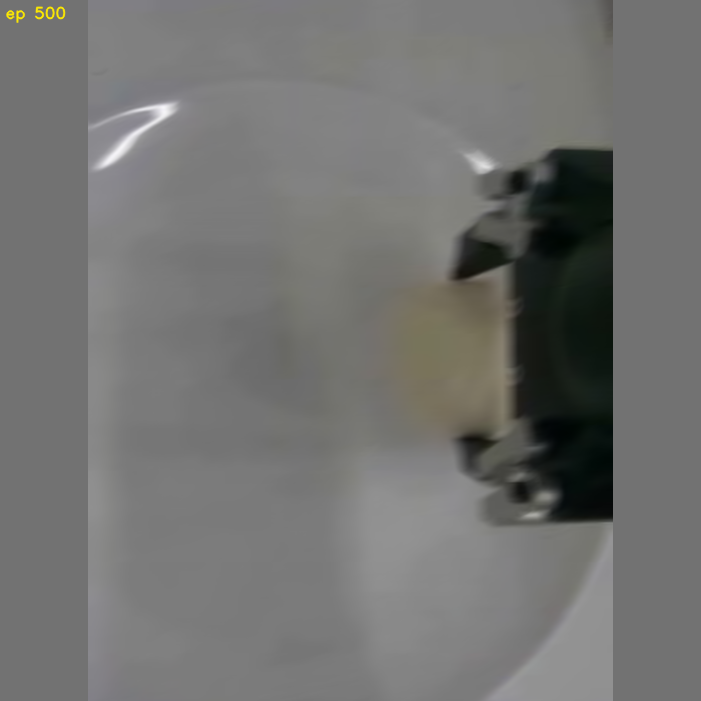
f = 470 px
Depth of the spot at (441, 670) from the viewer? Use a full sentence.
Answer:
Measured from the camera, the spot at (441, 670) is 0.200 m away.
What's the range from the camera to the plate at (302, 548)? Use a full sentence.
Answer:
The plate at (302, 548) is at a depth of 0.209 m.
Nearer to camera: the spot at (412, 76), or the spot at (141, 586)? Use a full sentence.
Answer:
The spot at (412, 76) and the spot at (141, 586) differ in depth, and the closer of them is the spot at (141, 586).
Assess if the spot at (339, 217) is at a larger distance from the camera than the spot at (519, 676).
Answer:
yes
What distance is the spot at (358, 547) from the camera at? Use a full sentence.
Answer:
In camera coordinates, the spot at (358, 547) has a depth of 0.211 m.
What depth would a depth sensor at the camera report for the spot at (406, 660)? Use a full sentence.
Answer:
The range from the camera to the spot at (406, 660) is 0.200 m.
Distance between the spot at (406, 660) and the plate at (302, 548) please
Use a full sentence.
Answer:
As the crow flies, the spot at (406, 660) to the plate at (302, 548) is 0.066 m.
